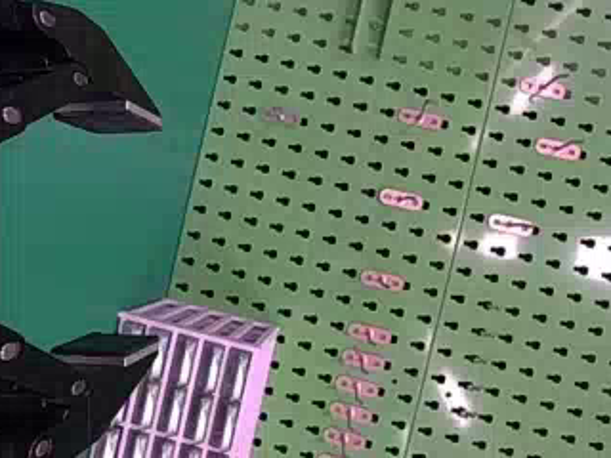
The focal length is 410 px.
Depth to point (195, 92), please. 0.714 m
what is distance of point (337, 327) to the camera 0.774 m
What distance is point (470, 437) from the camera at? 0.717 m
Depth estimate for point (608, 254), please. 0.684 m
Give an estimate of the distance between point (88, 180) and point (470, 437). 0.736 m
